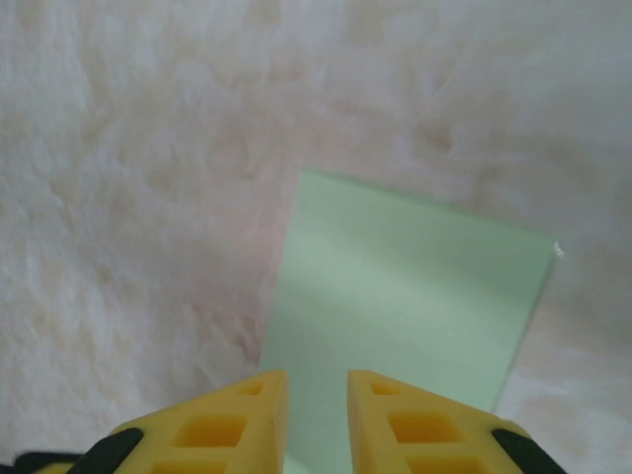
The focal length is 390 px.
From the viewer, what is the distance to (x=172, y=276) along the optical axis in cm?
20.9

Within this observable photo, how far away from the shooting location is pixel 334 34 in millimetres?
147

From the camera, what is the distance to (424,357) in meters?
0.133

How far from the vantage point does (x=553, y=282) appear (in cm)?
11.1

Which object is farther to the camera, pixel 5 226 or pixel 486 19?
pixel 5 226

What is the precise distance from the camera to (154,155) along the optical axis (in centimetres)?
21.3

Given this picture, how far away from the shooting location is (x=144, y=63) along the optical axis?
21.4cm

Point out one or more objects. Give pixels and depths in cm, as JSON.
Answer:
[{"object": "paper", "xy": [415, 296], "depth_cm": 13.4}]

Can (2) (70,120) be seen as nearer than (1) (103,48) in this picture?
No

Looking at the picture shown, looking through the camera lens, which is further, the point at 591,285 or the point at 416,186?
the point at 416,186

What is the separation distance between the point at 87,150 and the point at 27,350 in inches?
7.60

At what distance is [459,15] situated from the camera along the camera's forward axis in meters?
0.121

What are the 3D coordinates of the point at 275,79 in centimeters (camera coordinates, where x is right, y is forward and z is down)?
(-1.7, 16.3, -6.8)

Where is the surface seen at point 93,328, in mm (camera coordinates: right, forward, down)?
(-151, 261, 59)

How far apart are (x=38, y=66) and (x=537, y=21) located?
0.332m

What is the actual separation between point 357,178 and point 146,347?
0.541ft

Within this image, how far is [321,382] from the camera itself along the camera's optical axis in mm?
158

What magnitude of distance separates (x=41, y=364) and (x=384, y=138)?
33.0 centimetres
